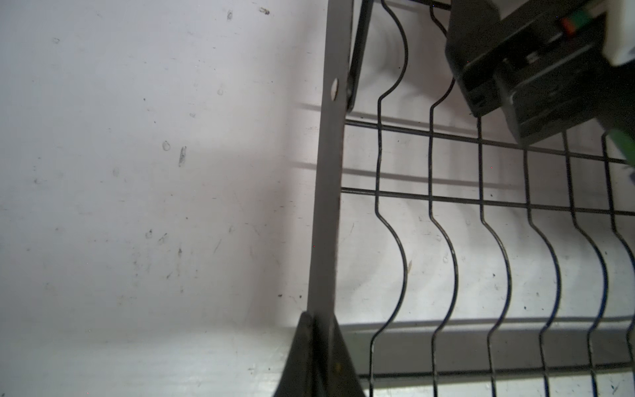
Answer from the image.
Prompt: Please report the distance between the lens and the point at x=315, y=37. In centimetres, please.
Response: 15.9 cm

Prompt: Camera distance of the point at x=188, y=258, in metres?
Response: 0.127 m

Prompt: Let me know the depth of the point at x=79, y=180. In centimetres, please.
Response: 12.2 cm

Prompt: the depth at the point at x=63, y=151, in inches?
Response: 4.8 in

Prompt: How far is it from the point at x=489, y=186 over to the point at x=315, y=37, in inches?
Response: 6.2 in

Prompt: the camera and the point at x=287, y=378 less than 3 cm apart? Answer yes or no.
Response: no

